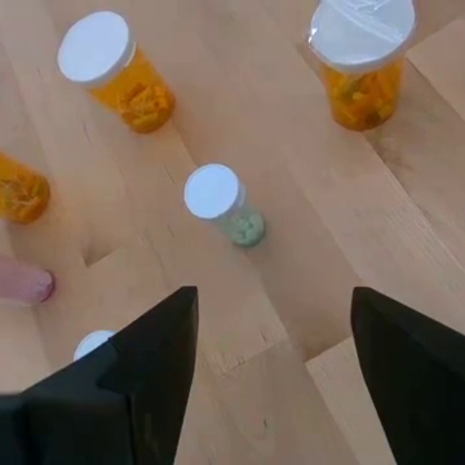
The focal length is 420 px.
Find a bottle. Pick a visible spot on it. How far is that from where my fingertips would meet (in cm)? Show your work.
Where the fingertips would meet: pixel (277, 302), depth ≈ 10.9 cm
Bottle: pixel (215, 189), depth ≈ 18.8 cm
Ahead = object depth - fingertip depth = 18.8 - 10.9 = 7.9 cm
Right of the fingertips ≈ -2.0 cm
Down from the fingertips ≈ -3.7 cm
Straight-line distance = √(ahead² + right² + down²) = √(7.9² + (-2.0)² + (-3.7)²) = 8.9 cm
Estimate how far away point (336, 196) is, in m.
0.23
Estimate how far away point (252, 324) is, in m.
0.23
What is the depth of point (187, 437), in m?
0.22
